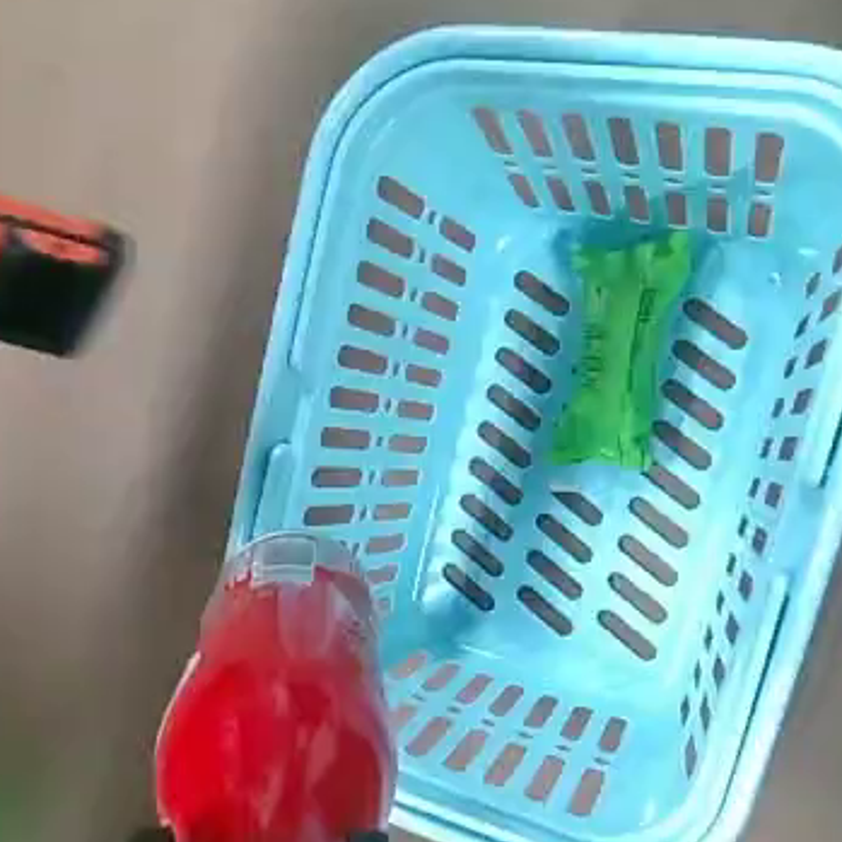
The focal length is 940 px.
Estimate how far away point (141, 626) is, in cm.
67.3
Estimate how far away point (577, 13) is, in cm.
51.6
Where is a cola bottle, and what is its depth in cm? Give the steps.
Position in the image: (266, 770)
Endpoints: (167, 828), (376, 829)
Apparent size = √((376 - 167)² + (829 - 828)²) = 209 px
True size ≈ 3.6 cm
Depth = focal length × true size / apparent size = 940 × 3.6 / 209 = 16.2 cm
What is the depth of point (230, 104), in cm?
61.1
